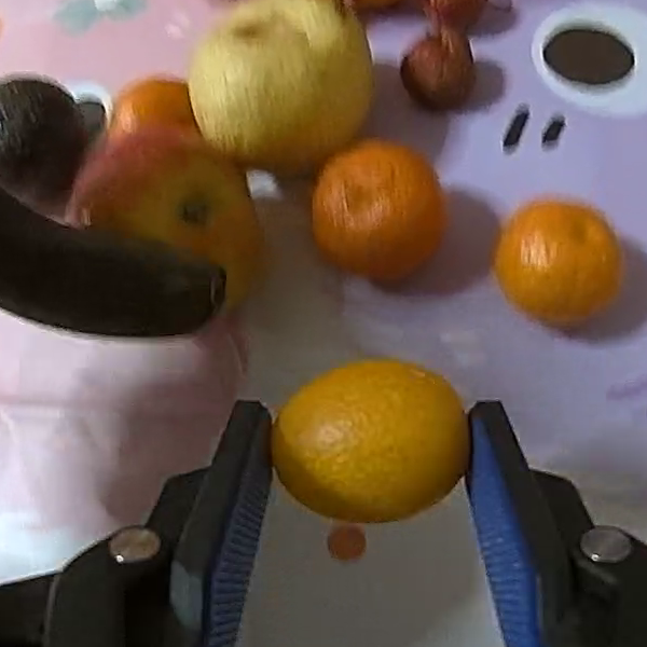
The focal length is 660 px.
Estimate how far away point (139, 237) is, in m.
0.175
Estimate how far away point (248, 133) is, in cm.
21.6
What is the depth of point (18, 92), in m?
0.252
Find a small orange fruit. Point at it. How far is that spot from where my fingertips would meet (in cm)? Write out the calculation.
Where the fingertips would meet: at (372, 429), depth ~ 12.9 cm
Small orange fruit: at (559, 251), depth ~ 19.0 cm
Ahead = object depth - fingertip depth = 19.0 - 12.9 = 6.1 cm
Right of the fingertips ~ 5.6 cm
Down from the fingertips ~ -3.5 cm
Total distance = sqrt(ahead**2 + right**2 + down**2) = sqrt(6.1**2 + 5.6**2 + (-3.5)**2) = 9.0 cm
